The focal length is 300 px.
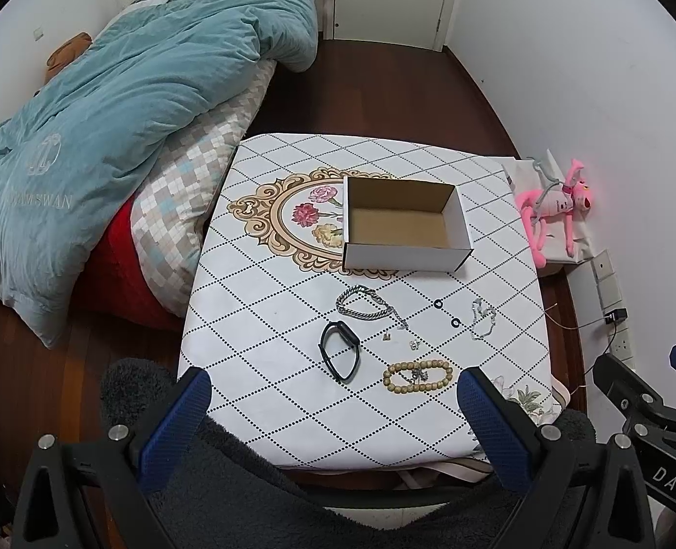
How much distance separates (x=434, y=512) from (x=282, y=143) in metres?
0.688

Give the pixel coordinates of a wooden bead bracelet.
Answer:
(419, 375)

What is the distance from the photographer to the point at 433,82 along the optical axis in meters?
1.537

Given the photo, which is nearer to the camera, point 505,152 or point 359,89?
point 505,152

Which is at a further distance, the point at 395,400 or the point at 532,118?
the point at 532,118

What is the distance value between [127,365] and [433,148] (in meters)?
0.675

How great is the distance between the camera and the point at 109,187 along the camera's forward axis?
0.361 metres

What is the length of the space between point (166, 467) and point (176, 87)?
59.6 cm

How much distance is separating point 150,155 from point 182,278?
24.4cm

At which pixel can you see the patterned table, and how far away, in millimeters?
(281,340), 385 millimeters

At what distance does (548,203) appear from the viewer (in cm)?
78.1

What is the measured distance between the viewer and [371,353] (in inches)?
15.10

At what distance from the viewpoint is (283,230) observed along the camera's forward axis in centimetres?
46.1

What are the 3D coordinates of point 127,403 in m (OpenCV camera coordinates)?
(-0.282, 0.171, 0.299)

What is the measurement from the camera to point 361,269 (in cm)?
43.7

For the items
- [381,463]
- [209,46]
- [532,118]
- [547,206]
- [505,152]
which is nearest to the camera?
[381,463]

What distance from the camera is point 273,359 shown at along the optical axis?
374mm

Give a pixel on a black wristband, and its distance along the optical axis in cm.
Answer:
[340, 357], 37.9 cm

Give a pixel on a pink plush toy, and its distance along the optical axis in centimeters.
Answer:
(559, 204), 76.1 centimeters

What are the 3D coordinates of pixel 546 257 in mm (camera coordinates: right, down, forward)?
(638, -55, 753)

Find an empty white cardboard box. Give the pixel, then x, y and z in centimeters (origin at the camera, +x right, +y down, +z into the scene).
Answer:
[403, 223], at (10.7, -8.3, 47.4)

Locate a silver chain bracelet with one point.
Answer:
[363,305]

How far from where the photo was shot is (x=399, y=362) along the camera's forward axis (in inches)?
14.67
